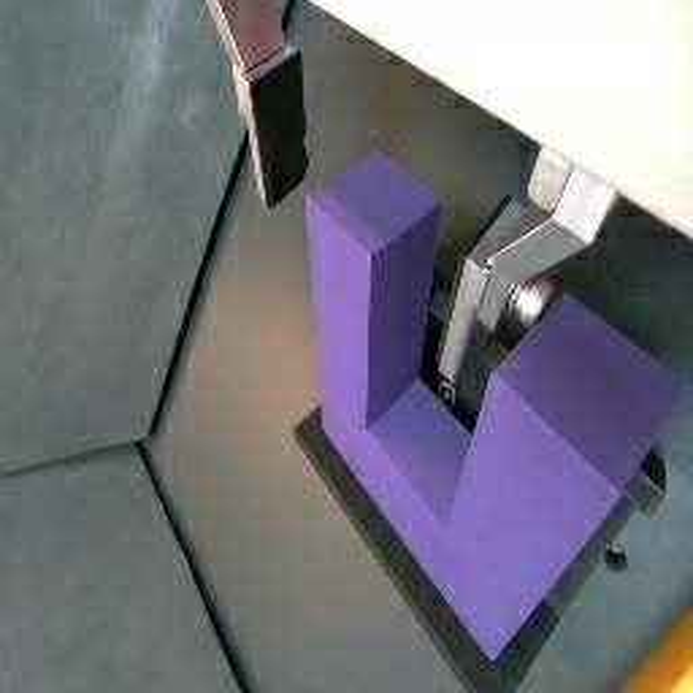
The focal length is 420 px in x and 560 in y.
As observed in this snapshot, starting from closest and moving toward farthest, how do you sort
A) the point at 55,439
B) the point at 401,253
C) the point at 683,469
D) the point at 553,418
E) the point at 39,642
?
the point at 553,418 → the point at 401,253 → the point at 683,469 → the point at 39,642 → the point at 55,439

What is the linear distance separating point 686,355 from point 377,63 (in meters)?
0.178

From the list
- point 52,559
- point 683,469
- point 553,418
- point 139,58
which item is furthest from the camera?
point 52,559

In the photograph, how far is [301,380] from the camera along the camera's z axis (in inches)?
10.16

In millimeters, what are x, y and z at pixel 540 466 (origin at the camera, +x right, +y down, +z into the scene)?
(45, 20, 94)

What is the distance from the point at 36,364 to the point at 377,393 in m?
0.307

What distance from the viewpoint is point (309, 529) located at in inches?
9.82

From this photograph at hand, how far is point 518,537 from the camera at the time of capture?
0.111 meters

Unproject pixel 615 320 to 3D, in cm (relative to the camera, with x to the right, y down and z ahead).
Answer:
(10.6, -0.7, 16.1)

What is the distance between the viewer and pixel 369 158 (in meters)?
0.142

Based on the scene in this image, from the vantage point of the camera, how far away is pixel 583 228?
8.9 centimetres

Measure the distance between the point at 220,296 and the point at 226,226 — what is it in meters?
0.039

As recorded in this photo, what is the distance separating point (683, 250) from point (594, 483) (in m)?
0.107

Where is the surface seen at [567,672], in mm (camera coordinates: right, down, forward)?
(91, 97, 166)

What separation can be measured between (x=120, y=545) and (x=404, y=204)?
1.017 ft

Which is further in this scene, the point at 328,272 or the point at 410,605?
the point at 410,605

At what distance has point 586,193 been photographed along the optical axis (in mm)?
85

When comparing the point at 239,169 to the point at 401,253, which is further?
the point at 239,169

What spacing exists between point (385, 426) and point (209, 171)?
202 millimetres

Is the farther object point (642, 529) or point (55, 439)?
point (55, 439)

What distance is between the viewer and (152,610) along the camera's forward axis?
0.299 meters

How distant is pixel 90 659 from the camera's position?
0.286 m

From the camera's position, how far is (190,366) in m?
0.329
